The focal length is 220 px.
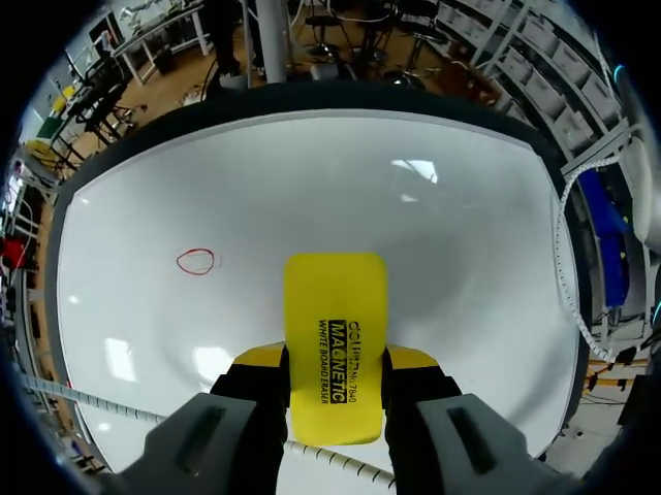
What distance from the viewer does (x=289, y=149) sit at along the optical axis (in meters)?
0.187

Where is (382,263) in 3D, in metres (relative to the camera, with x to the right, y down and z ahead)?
(0.023, 0.005, 0.105)

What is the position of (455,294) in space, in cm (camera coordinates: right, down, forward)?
(10.4, 3.7, 16.6)

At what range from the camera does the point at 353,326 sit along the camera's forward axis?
0.097 meters

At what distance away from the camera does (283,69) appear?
68.8cm

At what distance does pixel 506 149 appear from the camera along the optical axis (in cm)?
22.1

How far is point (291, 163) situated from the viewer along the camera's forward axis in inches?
7.23

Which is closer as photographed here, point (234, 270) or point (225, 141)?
point (234, 270)

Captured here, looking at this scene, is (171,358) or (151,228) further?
(151,228)

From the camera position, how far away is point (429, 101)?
0.734 feet

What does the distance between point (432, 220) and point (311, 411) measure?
17.4cm

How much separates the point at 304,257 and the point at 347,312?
1.31 inches

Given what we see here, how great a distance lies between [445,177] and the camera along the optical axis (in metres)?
0.193

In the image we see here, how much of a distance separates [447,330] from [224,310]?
0.183 metres

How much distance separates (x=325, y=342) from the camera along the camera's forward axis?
95mm

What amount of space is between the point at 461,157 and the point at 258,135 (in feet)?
0.732

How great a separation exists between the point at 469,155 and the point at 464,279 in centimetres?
15.2

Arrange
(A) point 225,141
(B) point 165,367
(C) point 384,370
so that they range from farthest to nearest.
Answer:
(A) point 225,141 > (B) point 165,367 > (C) point 384,370

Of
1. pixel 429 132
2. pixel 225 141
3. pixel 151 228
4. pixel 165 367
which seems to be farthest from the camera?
pixel 429 132

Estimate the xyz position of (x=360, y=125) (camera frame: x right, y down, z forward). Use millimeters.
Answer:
(26, -134, 200)

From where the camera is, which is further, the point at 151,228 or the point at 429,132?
the point at 429,132

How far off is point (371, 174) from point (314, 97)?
0.419ft

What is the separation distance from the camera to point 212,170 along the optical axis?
17.8 centimetres
